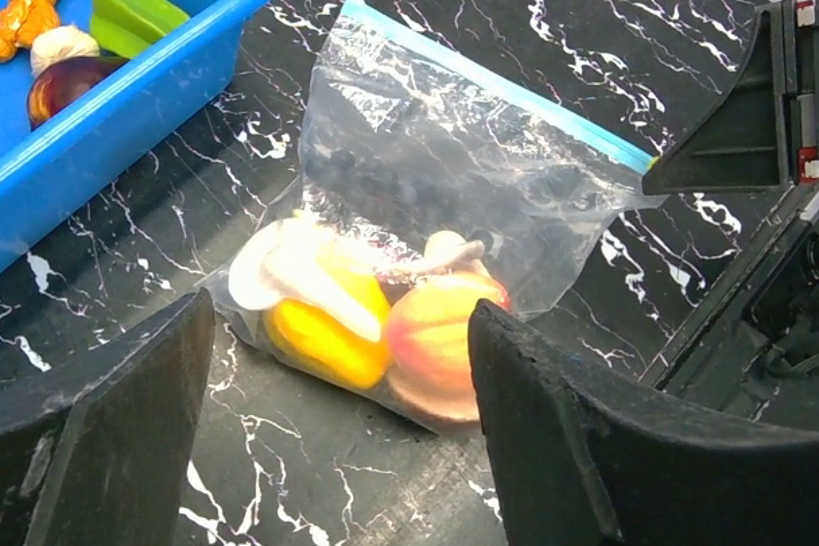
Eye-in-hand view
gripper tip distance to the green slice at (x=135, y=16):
348 mm
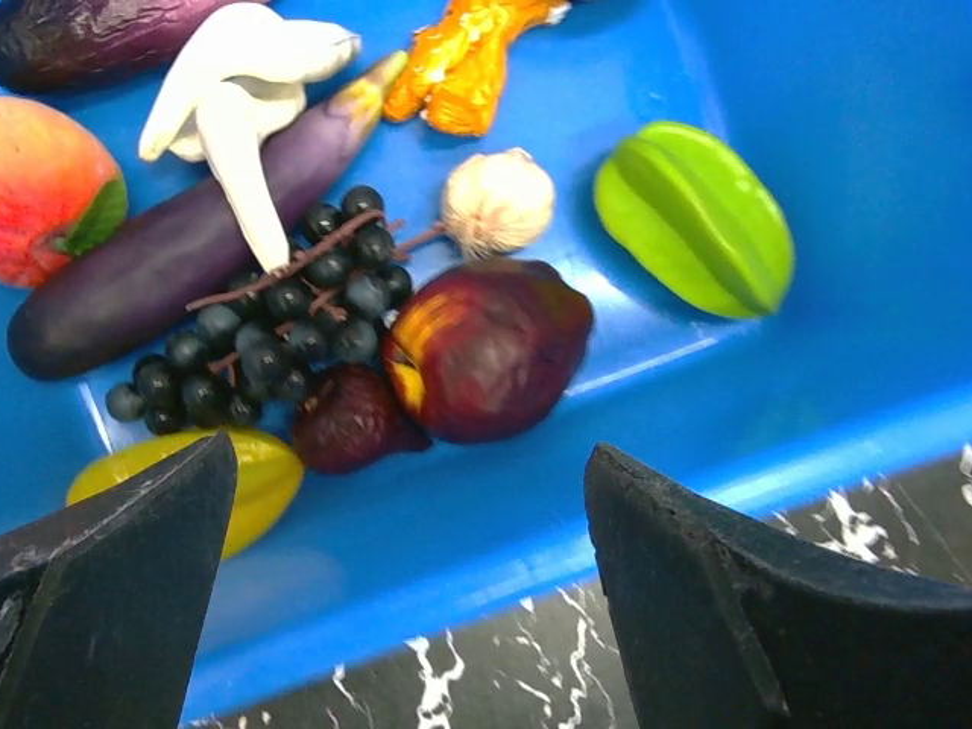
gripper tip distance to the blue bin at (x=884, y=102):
215 mm
